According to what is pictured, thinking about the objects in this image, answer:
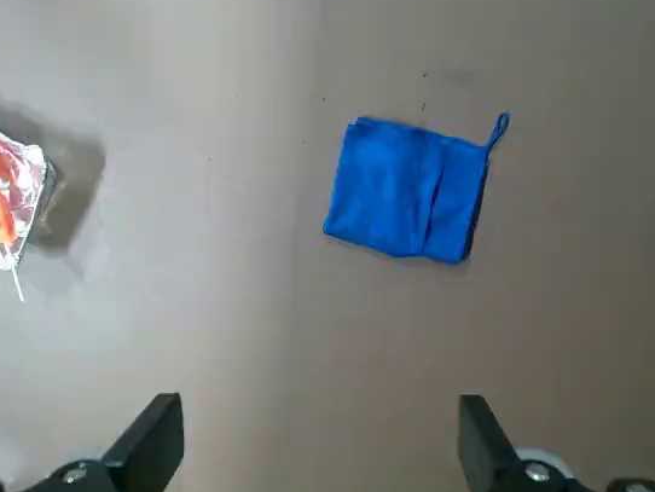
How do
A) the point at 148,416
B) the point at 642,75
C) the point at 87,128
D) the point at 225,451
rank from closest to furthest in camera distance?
the point at 148,416 < the point at 642,75 < the point at 87,128 < the point at 225,451

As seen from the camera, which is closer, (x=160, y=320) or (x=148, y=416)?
(x=148, y=416)

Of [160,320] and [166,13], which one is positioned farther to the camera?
[160,320]

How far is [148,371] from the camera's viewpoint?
617mm

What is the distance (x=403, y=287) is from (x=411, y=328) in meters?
0.053

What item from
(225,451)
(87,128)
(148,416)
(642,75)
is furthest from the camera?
(225,451)

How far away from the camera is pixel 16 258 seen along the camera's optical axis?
576 mm

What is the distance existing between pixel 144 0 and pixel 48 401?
524 mm

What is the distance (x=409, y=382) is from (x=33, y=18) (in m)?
0.633

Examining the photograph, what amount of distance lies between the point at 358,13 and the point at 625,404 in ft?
1.882

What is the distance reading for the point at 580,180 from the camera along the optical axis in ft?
1.745

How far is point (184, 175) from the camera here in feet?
1.888

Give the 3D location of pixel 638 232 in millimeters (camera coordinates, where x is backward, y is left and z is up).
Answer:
(-534, -369, 16)

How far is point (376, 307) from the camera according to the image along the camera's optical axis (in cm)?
57.7

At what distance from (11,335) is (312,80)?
19.98 inches

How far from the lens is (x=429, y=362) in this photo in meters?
0.580

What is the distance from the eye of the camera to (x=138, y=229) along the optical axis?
59.1 centimetres

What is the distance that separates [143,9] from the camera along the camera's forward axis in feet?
1.807

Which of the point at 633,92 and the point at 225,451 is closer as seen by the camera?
the point at 633,92

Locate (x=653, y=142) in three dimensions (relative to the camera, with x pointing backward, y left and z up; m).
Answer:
(-0.518, -0.377, 0.120)

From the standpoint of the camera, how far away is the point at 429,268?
1.850ft

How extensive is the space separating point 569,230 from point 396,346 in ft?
0.822

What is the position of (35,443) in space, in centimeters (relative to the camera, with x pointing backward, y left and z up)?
(-64.5, 38.9, -26.3)
